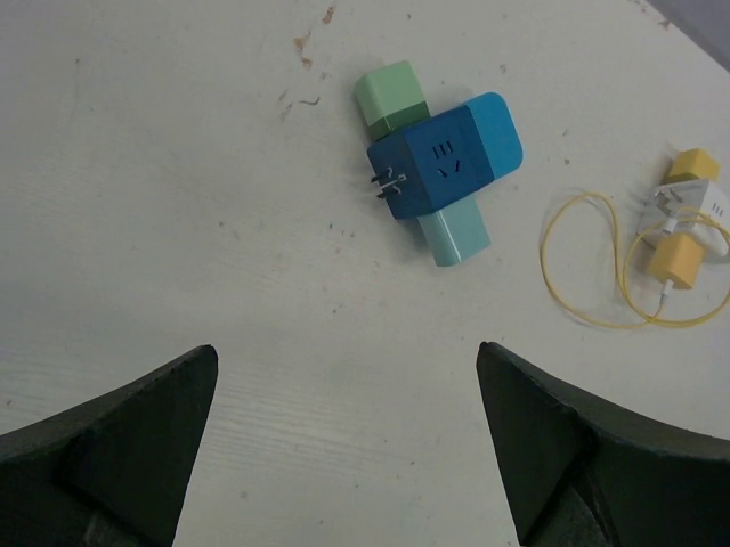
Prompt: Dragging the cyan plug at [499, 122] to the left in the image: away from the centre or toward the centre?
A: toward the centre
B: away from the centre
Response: A

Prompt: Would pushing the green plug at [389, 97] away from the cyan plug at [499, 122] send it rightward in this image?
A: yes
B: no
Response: B

